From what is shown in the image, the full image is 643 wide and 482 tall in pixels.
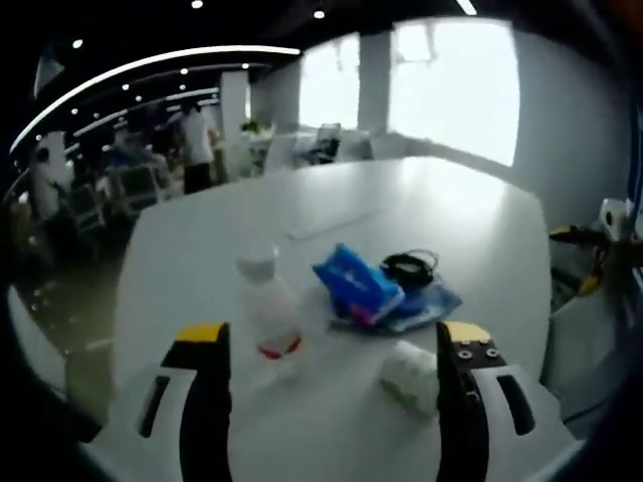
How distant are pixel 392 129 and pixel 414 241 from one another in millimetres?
2618

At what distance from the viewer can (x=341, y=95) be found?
9.873 ft

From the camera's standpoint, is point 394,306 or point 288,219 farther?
point 288,219

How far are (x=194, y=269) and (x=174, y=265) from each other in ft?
0.21

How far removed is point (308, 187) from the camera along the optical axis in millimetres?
826

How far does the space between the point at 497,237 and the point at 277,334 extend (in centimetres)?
68.2

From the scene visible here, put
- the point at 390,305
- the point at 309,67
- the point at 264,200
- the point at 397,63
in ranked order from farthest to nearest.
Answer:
the point at 309,67 > the point at 397,63 > the point at 264,200 > the point at 390,305

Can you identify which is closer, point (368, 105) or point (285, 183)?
point (285, 183)

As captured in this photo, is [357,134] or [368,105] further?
[368,105]

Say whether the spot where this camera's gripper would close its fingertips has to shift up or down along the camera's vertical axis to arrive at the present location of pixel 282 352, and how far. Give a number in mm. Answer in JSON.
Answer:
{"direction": "down", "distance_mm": 61}

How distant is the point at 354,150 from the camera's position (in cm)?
217.3

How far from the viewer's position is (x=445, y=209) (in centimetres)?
68.8

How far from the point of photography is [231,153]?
257.4 centimetres

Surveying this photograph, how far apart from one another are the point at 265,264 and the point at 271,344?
3.21 inches

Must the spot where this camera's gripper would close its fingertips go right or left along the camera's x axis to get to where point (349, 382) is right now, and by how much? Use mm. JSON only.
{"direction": "right", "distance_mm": 25}

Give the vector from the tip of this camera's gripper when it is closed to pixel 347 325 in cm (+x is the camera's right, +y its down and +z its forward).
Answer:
(2.7, 8.0, 16.5)

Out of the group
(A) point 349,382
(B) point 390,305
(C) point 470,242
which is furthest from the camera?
(C) point 470,242

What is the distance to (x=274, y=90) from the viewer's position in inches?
165.08

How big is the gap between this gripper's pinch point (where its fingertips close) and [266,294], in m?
0.05

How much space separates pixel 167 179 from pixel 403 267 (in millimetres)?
2151

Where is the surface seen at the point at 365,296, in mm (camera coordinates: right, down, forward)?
(48, 84, 283)

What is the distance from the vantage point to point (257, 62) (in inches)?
139.91

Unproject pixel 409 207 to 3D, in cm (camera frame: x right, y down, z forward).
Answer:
(26.8, -9.6, 68.6)

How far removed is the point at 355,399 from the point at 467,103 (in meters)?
2.66

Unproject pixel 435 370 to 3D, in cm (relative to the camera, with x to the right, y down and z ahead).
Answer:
(10.7, 13.7, 16.6)

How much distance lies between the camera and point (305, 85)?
11.452 feet

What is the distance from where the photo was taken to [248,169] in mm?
2793
